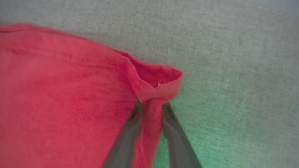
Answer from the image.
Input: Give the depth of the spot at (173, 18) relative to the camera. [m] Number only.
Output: 0.109
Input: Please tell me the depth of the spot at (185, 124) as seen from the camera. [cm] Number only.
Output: 10.5
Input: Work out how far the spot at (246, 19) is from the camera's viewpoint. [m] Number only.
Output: 0.102
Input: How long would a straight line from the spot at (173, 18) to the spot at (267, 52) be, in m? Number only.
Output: 0.090
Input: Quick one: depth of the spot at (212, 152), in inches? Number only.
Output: 4.0
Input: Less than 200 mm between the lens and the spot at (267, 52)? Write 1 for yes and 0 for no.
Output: 1
